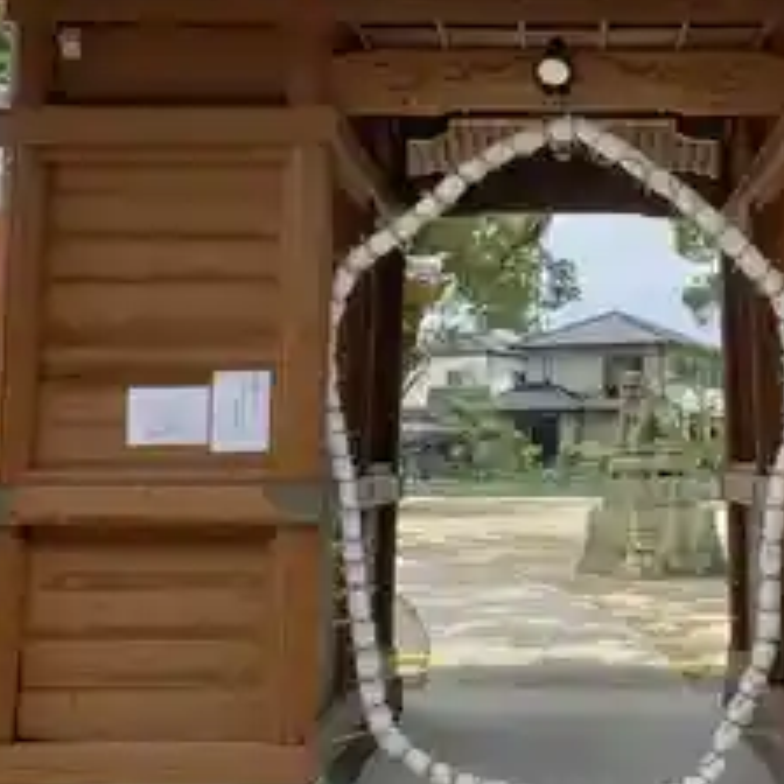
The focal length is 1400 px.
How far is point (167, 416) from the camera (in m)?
4.570
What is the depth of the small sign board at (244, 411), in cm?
455.9
